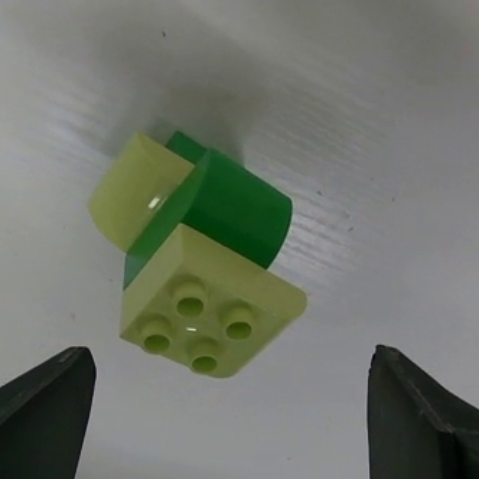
Is the width of the yellow-green lego at x=204, y=308 smaller than 2 centimeters?
no
Should the yellow-green lego at x=204, y=308 go down or up in the frame in order to reach the green lego at x=222, y=199?
up
